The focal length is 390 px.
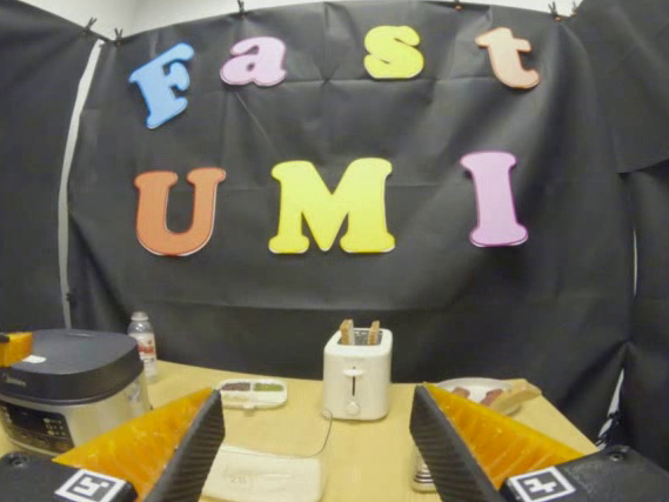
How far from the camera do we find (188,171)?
1.056 m

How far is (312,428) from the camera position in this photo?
1.983ft

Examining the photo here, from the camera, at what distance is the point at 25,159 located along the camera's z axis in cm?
86.3

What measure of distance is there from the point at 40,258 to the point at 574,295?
1.581m

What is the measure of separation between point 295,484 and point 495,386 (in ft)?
1.687

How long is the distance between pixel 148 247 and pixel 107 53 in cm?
94.5

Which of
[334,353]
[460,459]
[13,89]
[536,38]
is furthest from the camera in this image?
[536,38]

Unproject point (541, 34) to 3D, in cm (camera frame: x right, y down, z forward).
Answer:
(79.5, -90.7, 102.7)

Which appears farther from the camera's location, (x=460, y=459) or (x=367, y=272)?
(x=367, y=272)

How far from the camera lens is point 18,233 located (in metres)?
0.855

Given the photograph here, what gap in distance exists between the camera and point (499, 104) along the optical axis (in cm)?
102.5

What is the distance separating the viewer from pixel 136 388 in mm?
461

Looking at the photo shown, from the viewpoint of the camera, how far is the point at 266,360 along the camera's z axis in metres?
1.012

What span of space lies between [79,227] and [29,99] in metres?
0.557

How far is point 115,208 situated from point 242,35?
80.7cm

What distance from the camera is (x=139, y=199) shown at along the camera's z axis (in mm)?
1053

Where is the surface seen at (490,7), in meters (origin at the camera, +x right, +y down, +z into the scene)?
(0.630, -1.062, 1.076)

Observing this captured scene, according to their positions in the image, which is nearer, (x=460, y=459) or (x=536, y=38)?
(x=460, y=459)

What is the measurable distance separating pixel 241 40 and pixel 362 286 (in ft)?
3.348

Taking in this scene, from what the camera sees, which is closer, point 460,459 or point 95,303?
point 460,459

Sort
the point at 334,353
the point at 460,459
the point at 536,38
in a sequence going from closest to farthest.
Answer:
the point at 460,459
the point at 334,353
the point at 536,38

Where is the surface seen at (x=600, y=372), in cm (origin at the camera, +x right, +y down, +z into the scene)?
(78.4, 40.0, 84.6)

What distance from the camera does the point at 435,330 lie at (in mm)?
968
